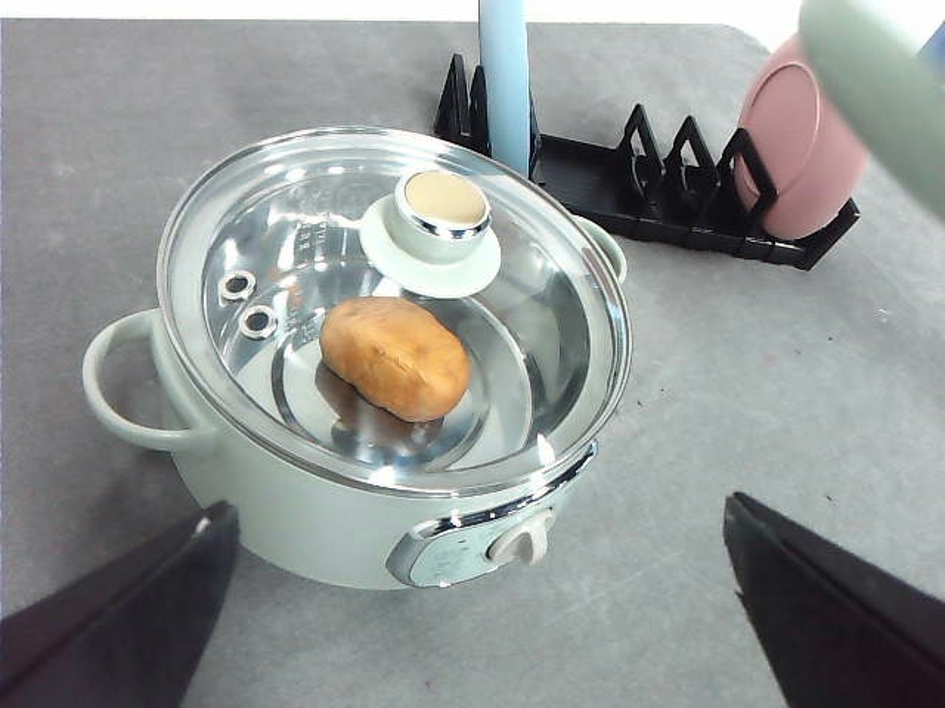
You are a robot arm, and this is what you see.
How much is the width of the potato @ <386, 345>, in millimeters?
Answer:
~62 mm
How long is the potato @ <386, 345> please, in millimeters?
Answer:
~90 mm
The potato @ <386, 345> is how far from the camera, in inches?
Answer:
~14.6 in
